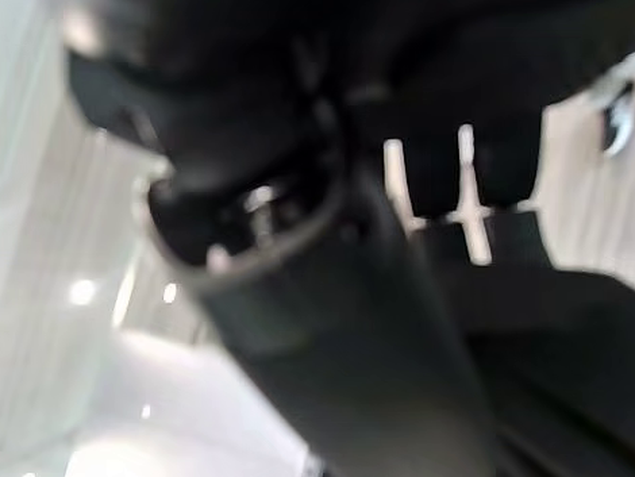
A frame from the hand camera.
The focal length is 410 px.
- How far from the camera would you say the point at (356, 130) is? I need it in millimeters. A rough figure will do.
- 68mm
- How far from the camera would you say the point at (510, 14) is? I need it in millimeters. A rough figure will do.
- 55mm
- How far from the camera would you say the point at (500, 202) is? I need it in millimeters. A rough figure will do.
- 120mm
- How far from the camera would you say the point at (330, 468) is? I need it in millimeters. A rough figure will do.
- 91mm
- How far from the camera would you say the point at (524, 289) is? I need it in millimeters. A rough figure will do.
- 96mm
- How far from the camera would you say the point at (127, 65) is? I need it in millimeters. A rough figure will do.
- 58mm
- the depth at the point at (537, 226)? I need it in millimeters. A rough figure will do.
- 116mm
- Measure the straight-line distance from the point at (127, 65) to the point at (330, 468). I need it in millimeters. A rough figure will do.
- 88mm
